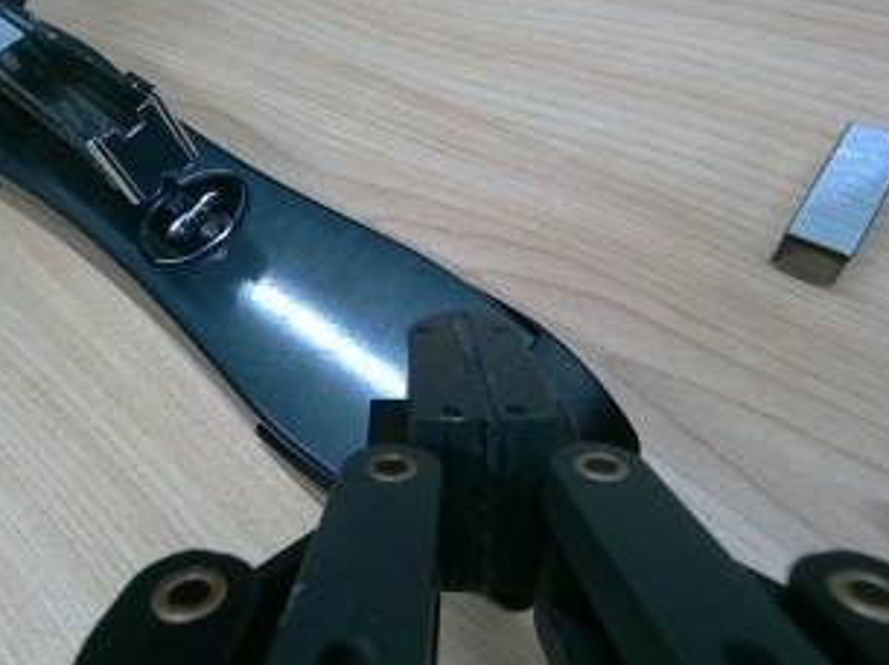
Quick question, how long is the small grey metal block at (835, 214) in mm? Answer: 37
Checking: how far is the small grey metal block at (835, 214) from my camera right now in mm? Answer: 125
